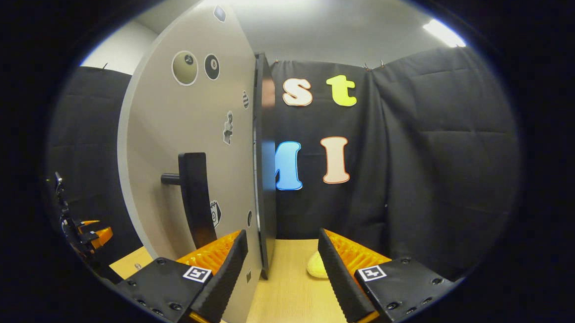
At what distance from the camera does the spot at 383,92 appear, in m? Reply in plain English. Along the camera's viewing axis, the spot at 383,92 is 0.919 meters out.
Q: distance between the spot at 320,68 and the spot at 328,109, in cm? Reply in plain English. The Euclidean distance from the spot at 320,68 to the spot at 328,109 measures 43.6 centimeters.
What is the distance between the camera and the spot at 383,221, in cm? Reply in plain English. Seen from the camera, the spot at 383,221 lies at a depth of 85.5 centimeters.
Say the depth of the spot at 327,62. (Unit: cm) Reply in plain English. Relative to the camera, the spot at 327,62 sits at a depth of 103.6 centimeters.
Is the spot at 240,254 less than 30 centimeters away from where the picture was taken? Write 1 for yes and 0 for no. 1
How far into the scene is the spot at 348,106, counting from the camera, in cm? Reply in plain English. In this image, the depth of the spot at 348,106 is roughly 97.0 centimeters.
